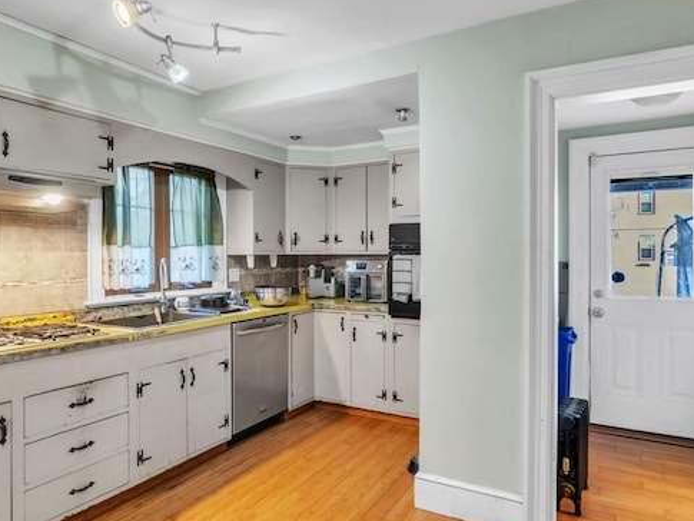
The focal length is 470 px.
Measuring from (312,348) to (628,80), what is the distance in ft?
9.96

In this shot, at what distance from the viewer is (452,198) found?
2413 mm

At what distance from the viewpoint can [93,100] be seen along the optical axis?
270 cm

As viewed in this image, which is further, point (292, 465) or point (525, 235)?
point (292, 465)

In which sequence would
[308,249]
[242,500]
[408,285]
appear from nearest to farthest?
[242,500] < [408,285] < [308,249]

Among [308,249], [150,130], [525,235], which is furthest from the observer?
[308,249]

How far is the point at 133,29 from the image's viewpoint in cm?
242

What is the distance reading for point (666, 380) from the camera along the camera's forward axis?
11.1 feet

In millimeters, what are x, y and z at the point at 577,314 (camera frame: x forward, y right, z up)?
(3631, 1820, -424)

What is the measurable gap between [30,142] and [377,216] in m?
2.65

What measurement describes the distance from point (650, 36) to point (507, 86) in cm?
60

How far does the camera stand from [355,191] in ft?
14.3

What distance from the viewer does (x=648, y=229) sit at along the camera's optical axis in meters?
3.44

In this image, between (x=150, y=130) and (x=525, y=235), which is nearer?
(x=525, y=235)

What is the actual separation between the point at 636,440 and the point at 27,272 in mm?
4169

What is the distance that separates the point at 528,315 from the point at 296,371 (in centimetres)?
228

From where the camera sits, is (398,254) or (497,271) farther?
(398,254)

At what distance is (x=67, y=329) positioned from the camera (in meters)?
2.55

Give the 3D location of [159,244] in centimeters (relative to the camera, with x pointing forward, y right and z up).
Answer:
(359, -143, 12)

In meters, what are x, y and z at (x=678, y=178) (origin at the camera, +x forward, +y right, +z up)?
(3.33, 2.41, 0.60)

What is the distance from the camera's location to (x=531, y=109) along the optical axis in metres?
2.19

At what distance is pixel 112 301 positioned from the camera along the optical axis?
314 cm

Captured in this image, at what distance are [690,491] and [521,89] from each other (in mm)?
2438
